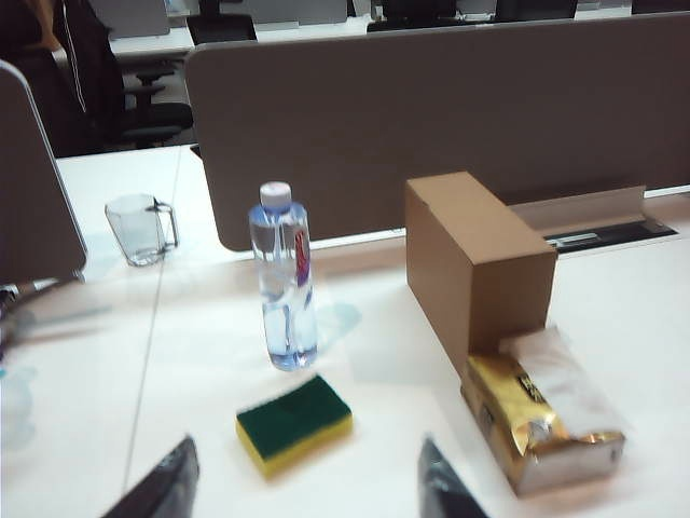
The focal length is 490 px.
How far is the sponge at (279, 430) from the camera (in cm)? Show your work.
True size ≈ 10.9 cm
Edge pixels: (246, 449), (340, 397)
Size in pixels = √((340 − 246)² + (449 − 397)²) = 107 px
Distance = focal length × true size / size in pixels = 490 × 10.9 / 107 = 49.9 cm
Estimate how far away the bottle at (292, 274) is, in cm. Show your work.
True size ≈ 5.8 cm
Edge pixels: (259, 279), (311, 272)
Size in pixels = √((311 − 259)² + (279 − 272)²) = 52 px
Distance = focal length × true size / size in pixels = 490 × 5.8 / 52 = 54.7 cm
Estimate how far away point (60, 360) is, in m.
0.642
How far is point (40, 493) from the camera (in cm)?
47.4
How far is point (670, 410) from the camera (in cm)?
53.6
